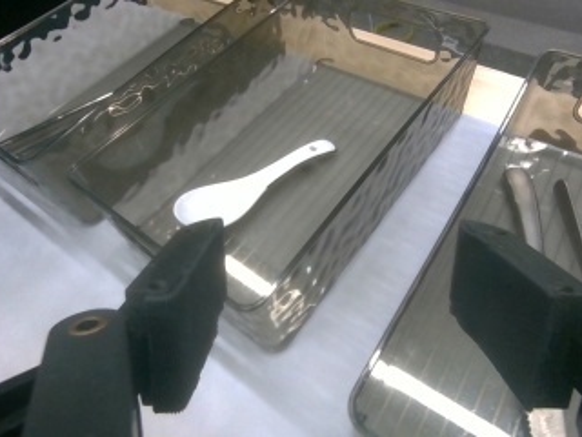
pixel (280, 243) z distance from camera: 280 mm.
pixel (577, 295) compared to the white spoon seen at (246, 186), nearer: Pixel (577, 295).
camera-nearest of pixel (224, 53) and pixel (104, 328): Pixel (104, 328).
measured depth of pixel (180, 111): 285 mm.
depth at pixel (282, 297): 194 mm.
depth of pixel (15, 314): 276 mm.
